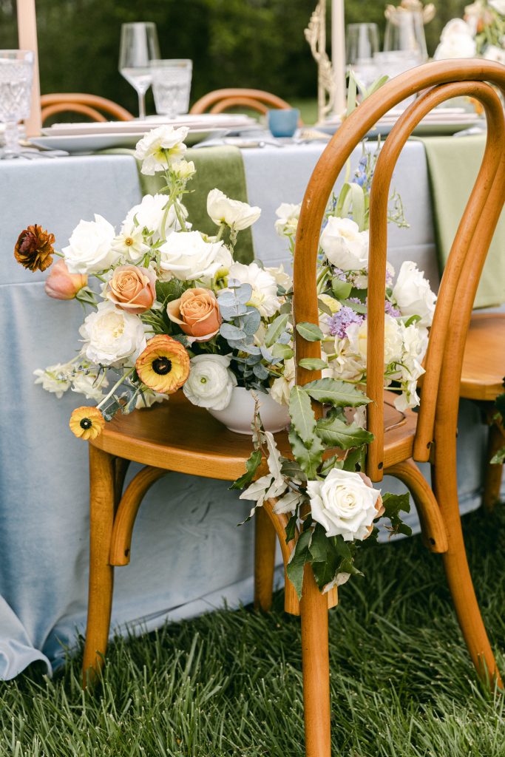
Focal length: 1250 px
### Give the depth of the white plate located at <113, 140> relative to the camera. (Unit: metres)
Its depth is about 1.920 metres.

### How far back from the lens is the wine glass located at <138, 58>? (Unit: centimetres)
The depth is 248.6 centimetres.

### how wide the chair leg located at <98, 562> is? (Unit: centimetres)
Something like 3.0 centimetres.

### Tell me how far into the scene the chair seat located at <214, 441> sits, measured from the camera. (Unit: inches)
Roughly 66.0 inches.

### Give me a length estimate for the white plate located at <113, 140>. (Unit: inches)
My estimate is 11.6 inches.

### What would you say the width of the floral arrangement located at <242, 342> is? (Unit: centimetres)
I'd put it at 51.3 centimetres.

